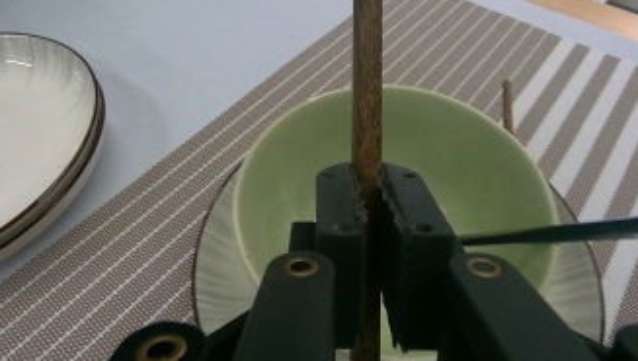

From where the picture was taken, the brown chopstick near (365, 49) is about 0.089 m away.
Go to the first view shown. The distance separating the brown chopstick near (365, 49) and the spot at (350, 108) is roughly 0.110 m.
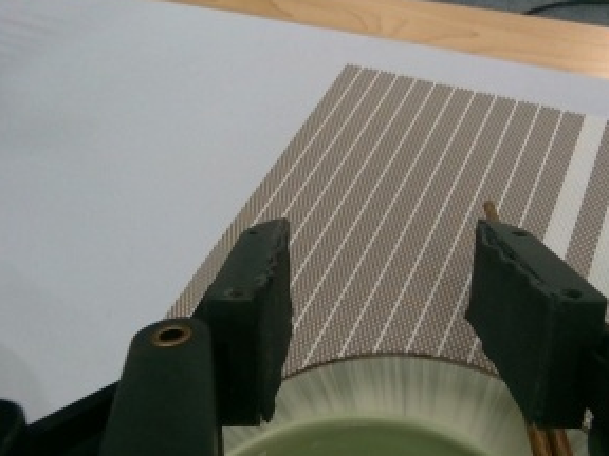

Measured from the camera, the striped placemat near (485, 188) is 0.232 m away.
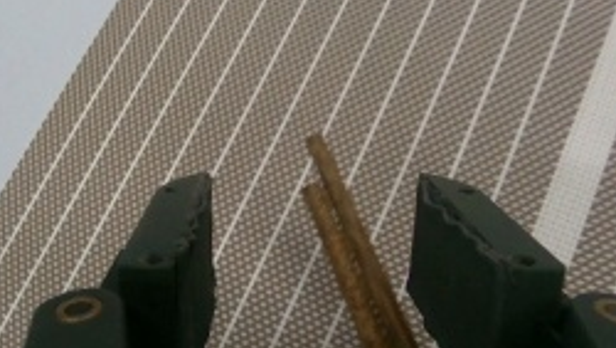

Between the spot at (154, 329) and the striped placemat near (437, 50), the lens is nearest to the spot at (154, 329).
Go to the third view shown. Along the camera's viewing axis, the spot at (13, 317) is 0.154 m out.
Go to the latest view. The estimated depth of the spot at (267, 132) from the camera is 0.164 m.
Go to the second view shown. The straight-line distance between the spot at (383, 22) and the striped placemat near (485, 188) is 0.191 m.
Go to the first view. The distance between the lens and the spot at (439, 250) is 0.074 m.
